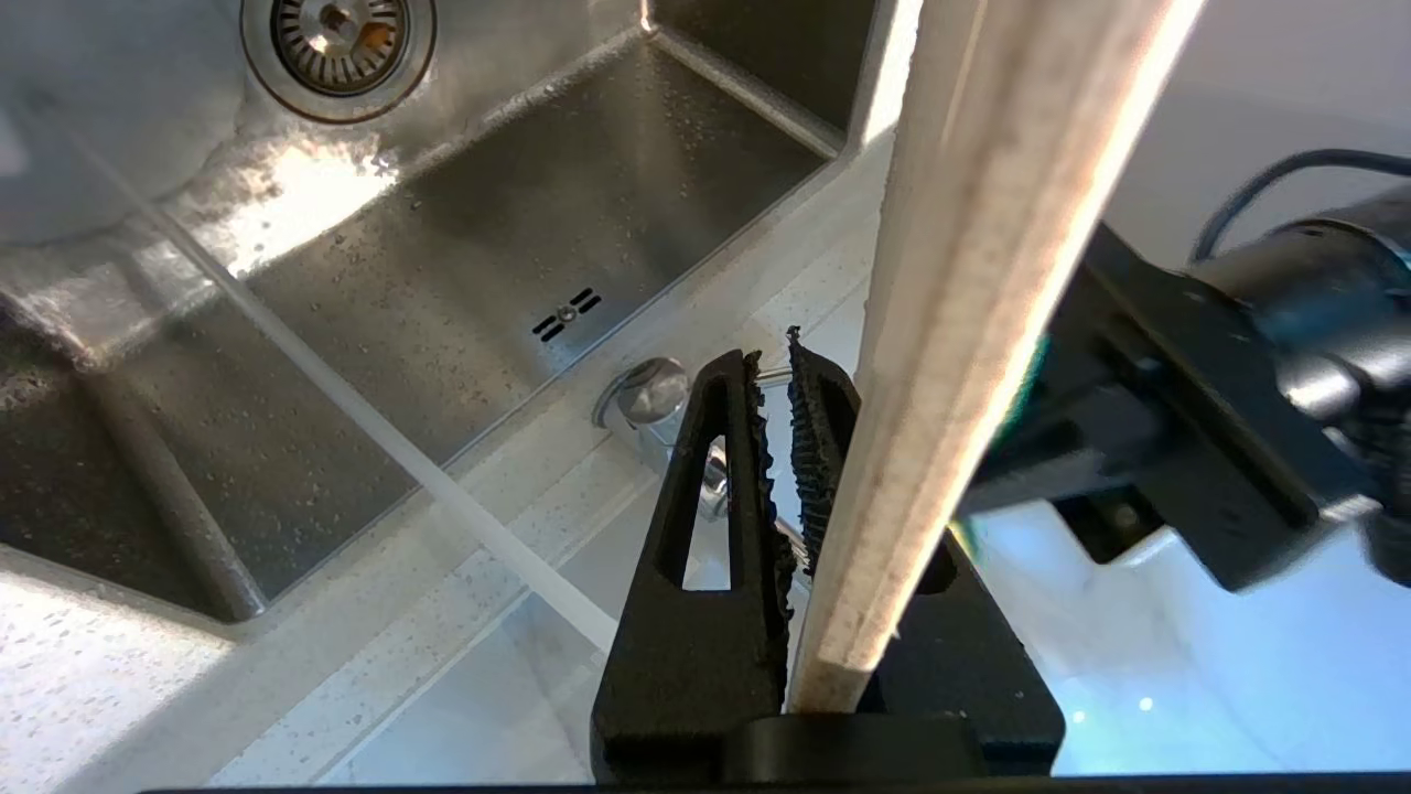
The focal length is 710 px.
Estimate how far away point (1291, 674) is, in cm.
50.5
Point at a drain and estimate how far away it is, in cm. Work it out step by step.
Location: (335, 51)
Endpoints: (249, 61), (428, 61)
Apparent span = 428 - 249 = 179 px
Real span ≈ 10.7 cm
Distance from the camera = focal length × real span / apparent span = 710 × 10.7 / 179 = 42.4 cm
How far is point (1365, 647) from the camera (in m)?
0.52
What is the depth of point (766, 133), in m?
0.55
